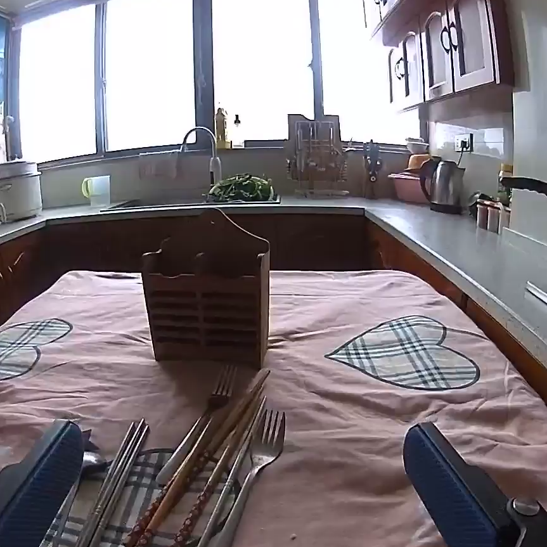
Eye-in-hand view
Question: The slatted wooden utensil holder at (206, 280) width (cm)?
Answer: Roughly 15.1 cm.

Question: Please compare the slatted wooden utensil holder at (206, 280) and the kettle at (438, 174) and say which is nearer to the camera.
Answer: The slatted wooden utensil holder.

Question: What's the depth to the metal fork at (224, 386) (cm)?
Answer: Roughly 43.9 cm.

